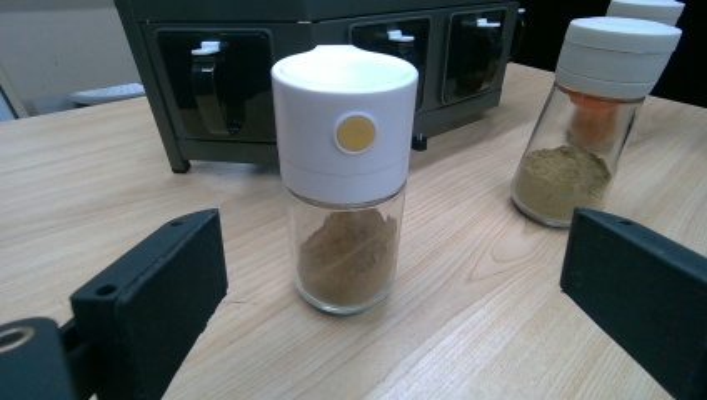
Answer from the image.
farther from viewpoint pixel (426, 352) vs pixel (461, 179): pixel (461, 179)
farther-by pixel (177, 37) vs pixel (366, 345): 3.1 inches
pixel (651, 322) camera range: 2.9 inches
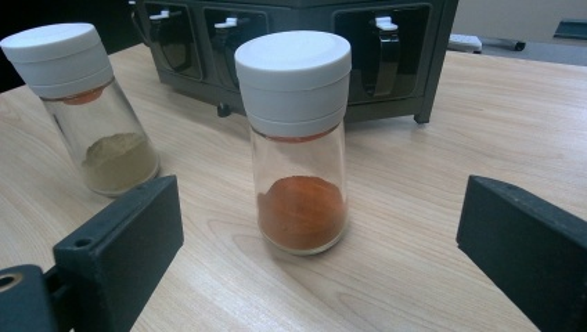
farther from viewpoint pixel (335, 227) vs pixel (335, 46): pixel (335, 227)
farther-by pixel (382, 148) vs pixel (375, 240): 3.3 inches
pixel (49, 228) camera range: 9.8 inches
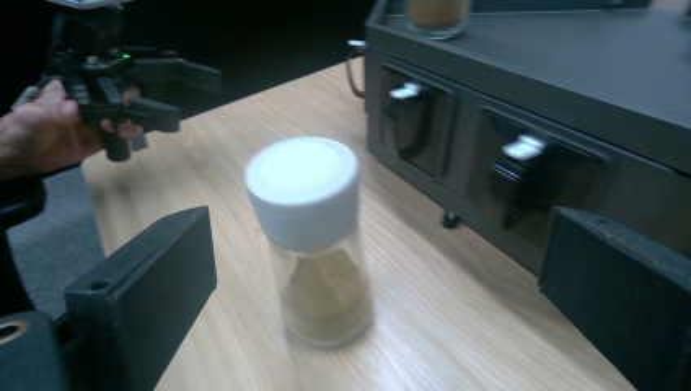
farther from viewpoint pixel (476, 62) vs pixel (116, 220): pixel (116, 220)
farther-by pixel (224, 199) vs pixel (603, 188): 7.0 inches
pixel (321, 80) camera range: 25.3 inches
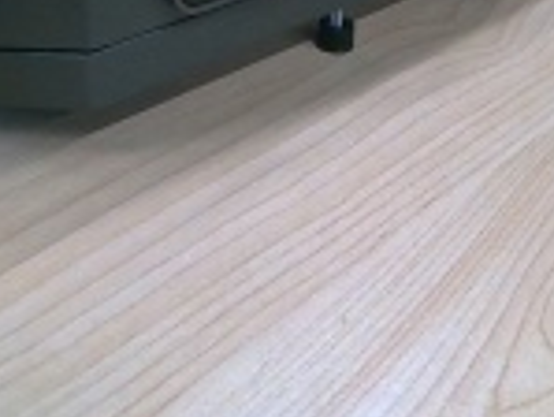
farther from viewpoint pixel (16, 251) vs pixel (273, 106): pixel (273, 106)
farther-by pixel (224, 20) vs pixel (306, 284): 2.3 inches
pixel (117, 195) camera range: 10.0 inches
